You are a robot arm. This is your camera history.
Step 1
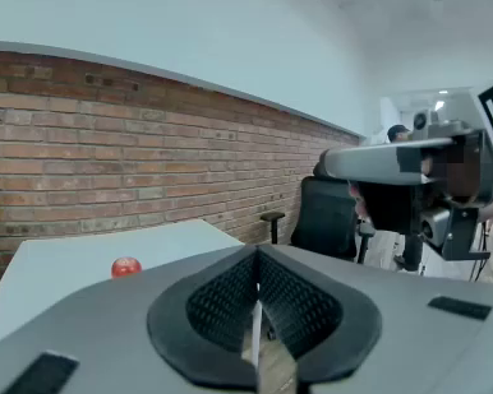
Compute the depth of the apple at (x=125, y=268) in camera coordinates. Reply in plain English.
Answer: Depth: 0.434 m.
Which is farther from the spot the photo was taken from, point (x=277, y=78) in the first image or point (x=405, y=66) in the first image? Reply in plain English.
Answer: That's point (x=405, y=66) in the first image.
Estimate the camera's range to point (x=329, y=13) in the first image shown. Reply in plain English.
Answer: 1.339 m.
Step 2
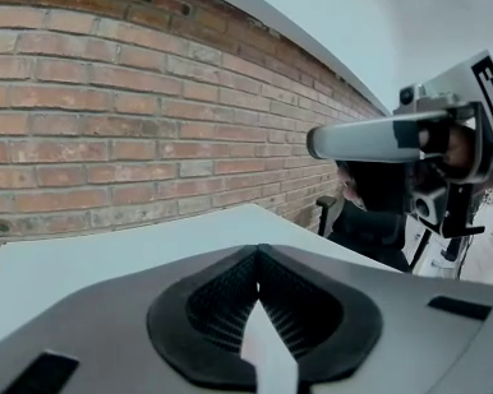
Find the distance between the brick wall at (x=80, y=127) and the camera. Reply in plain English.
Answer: 0.341 m, roughly.
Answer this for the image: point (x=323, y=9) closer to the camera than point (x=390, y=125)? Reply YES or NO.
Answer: NO.
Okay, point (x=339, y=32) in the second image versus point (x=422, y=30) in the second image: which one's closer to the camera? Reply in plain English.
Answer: Point (x=339, y=32) in the second image.
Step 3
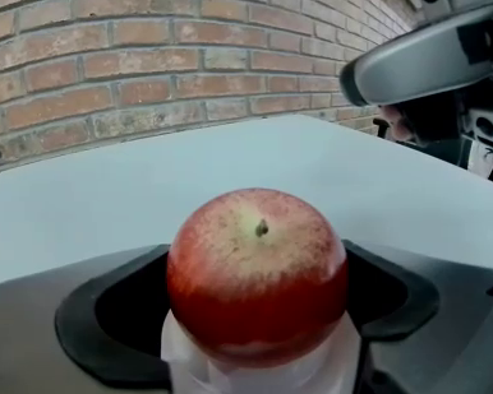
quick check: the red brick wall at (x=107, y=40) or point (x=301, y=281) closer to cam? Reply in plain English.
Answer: Point (x=301, y=281) sits closer.
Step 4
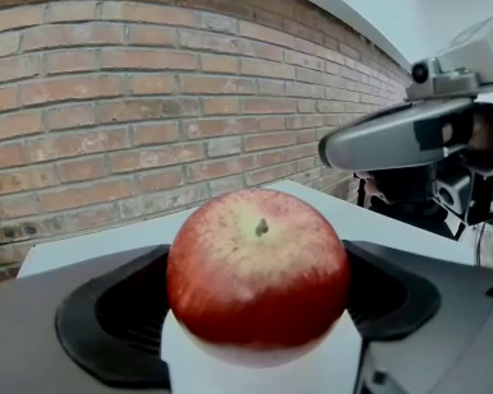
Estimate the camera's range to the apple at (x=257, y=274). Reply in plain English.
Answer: Maybe 0.071 m.
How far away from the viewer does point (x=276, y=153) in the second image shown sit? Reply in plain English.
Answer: Estimated at 0.783 m.
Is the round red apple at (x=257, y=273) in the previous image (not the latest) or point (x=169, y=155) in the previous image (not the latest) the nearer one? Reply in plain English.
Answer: That's the round red apple at (x=257, y=273) in the previous image (not the latest).
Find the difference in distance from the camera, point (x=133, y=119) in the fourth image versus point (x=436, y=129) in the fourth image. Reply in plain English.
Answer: Looks like 0.297 m.
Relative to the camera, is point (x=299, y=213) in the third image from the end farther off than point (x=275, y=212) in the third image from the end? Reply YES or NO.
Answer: YES.
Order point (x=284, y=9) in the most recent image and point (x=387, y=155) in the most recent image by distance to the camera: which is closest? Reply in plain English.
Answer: Point (x=387, y=155) in the most recent image sits closer.
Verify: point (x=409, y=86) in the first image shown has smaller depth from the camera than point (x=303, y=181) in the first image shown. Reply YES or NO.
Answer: NO.
